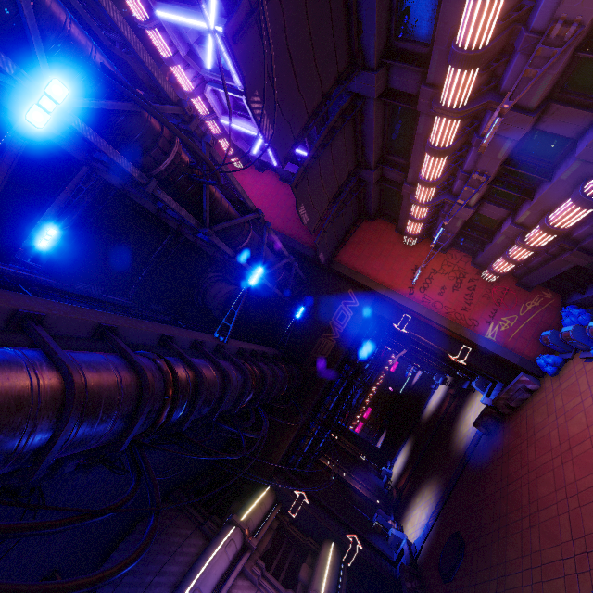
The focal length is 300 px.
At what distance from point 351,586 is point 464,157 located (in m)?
21.8

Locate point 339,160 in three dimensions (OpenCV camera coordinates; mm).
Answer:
(1838, -5791, 12648)

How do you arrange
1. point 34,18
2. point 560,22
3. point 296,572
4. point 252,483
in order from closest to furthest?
1. point 34,18
2. point 560,22
3. point 296,572
4. point 252,483

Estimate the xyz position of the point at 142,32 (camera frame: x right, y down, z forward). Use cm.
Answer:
(-1111, -1899, 2136)

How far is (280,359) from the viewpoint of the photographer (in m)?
17.4

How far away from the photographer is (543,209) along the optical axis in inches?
423

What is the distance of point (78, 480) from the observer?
28.3ft

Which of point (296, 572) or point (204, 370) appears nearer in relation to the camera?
point (204, 370)

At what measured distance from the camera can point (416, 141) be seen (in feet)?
36.6

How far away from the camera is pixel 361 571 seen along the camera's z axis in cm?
1659

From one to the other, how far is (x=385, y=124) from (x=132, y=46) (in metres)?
9.51

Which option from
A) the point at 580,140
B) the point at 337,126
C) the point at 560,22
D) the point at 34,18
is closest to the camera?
the point at 34,18

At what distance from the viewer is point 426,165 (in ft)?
36.8

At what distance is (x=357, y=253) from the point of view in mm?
18719

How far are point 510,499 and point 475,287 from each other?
32.8ft

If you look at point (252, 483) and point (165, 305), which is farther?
point (252, 483)

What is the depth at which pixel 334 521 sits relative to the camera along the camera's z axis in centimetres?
1891

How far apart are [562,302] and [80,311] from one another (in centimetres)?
2056

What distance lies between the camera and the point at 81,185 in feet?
35.1

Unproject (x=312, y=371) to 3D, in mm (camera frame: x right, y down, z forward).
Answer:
(1068, 4913, 19531)

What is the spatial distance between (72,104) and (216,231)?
591 cm

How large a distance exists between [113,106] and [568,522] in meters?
16.4

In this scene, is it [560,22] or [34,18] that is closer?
[34,18]
